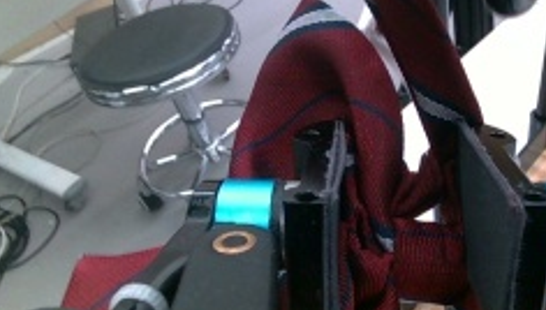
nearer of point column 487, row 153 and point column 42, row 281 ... Point column 487, row 153.
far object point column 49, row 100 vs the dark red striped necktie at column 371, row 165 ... Point column 49, row 100.
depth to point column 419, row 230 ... 4.1 inches.
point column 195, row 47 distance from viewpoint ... 37.4 inches.
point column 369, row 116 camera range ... 4.2 inches.
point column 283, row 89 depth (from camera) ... 4.6 inches.
